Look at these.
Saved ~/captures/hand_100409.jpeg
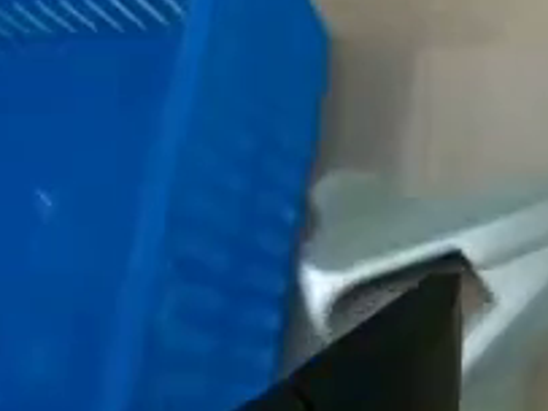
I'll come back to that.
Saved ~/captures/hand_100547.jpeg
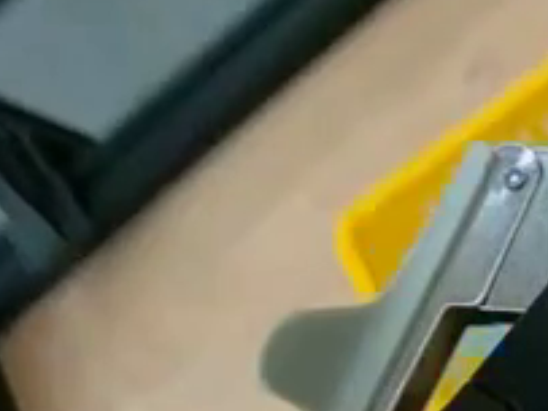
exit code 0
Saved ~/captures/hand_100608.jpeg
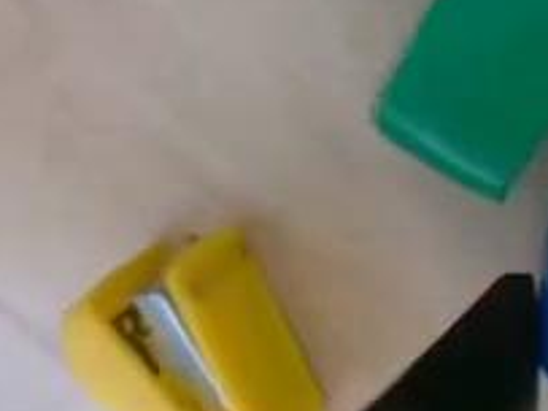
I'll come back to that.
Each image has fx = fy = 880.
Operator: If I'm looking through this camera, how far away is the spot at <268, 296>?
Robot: Around 0.133 metres
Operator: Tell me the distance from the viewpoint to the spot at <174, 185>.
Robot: Around 0.132 metres
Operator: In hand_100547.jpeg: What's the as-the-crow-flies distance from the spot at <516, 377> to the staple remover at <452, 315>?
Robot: Around 0.045 metres
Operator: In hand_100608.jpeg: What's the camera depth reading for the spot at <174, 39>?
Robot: Around 0.121 metres
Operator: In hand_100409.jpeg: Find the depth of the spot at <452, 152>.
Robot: Around 0.176 metres
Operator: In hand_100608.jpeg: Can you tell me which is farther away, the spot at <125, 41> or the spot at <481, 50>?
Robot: The spot at <125, 41>
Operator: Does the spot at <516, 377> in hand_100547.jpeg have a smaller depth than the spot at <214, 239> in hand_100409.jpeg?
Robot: Yes
